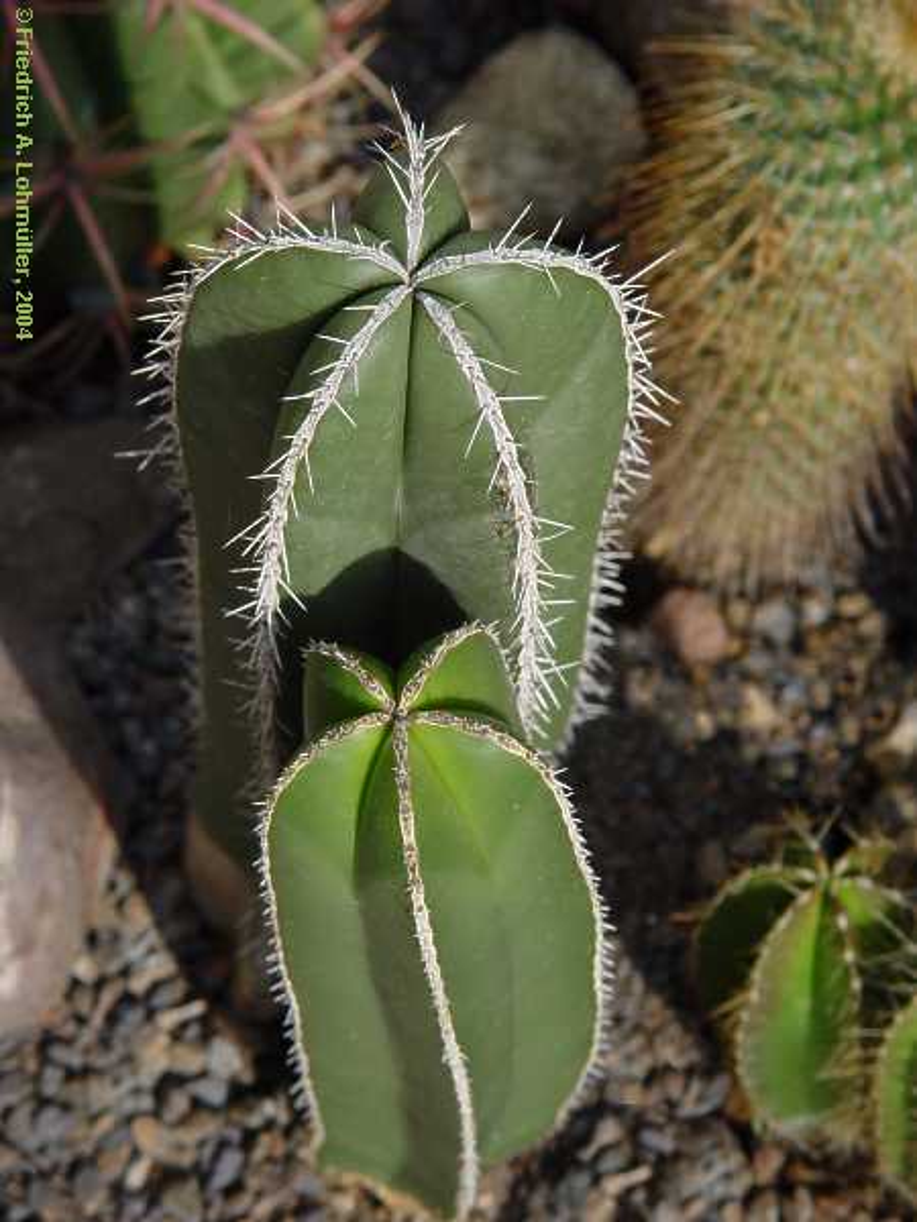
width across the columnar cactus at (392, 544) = 8 centimetres.
